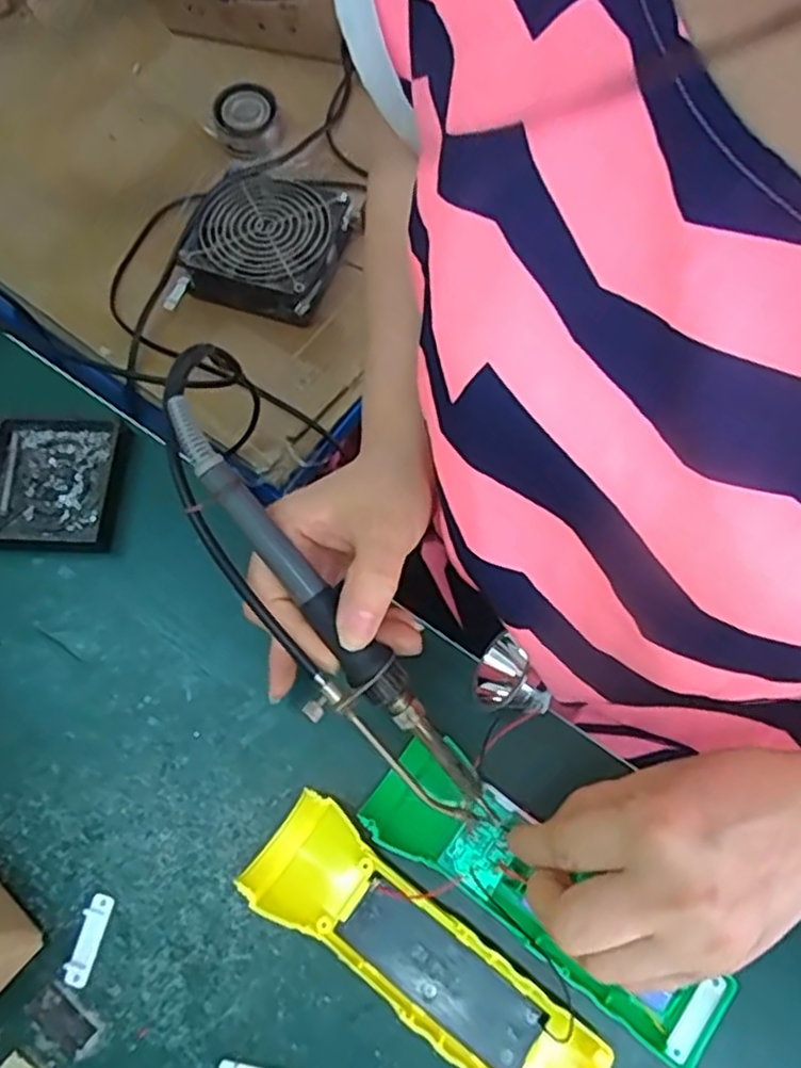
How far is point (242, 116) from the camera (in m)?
0.710
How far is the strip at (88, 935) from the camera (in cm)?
33.5
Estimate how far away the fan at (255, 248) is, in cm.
66.3
